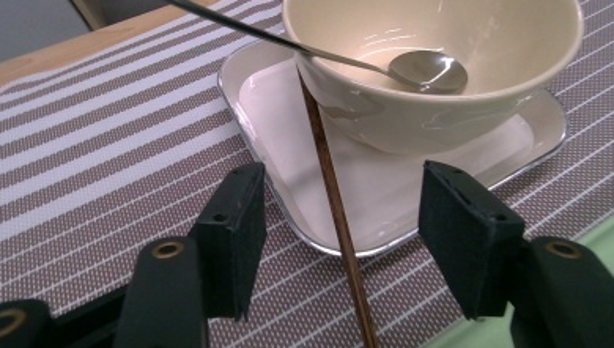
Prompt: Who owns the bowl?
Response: Can't tell from the photo

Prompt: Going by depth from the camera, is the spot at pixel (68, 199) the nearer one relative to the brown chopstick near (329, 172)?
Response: No

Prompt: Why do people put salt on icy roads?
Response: To melt the ice

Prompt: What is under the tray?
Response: A striped cloth

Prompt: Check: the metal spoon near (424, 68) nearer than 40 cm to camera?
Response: Yes

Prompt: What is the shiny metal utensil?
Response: Spoon

